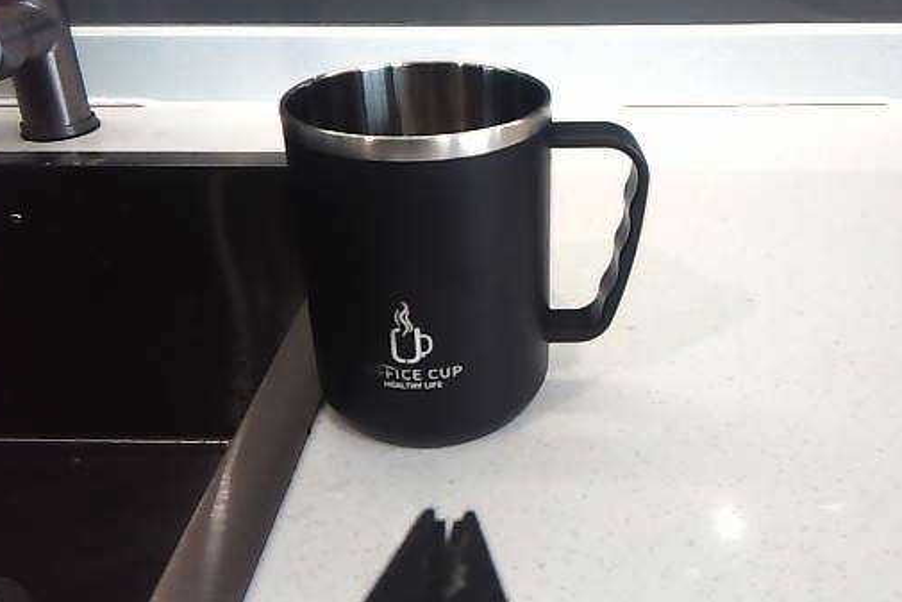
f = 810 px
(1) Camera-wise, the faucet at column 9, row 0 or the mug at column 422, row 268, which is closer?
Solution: mug
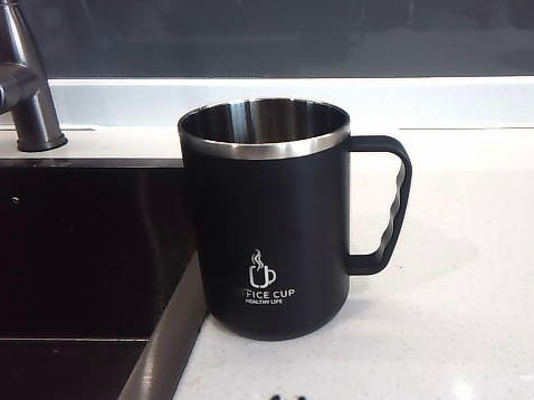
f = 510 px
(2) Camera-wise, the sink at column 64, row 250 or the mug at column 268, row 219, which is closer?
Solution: mug
